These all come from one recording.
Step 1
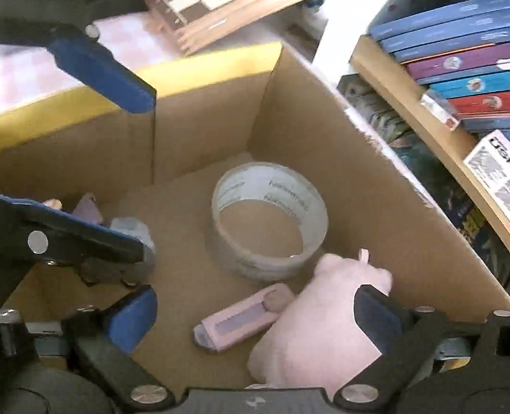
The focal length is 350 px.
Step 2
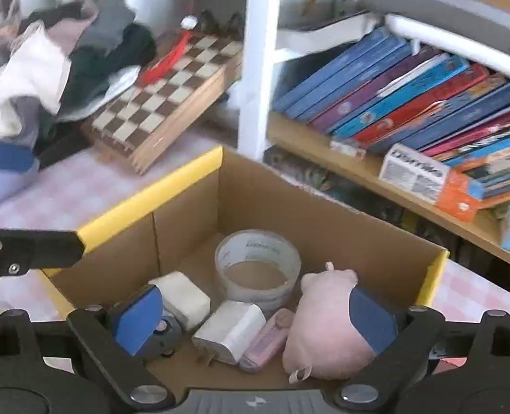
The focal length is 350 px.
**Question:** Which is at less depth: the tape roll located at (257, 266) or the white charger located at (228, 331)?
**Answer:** the white charger

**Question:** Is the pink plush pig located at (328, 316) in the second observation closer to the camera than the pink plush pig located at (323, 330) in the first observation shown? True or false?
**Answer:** false

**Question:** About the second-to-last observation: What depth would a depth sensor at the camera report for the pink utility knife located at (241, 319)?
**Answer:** 22.6 centimetres

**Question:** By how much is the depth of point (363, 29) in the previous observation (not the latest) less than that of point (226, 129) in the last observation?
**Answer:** 27.5 centimetres

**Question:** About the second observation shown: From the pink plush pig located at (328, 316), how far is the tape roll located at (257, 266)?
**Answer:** 13.3 centimetres

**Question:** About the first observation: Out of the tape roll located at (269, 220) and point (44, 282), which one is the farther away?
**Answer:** the tape roll located at (269, 220)

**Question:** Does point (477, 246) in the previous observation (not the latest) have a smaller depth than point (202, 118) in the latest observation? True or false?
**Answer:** true

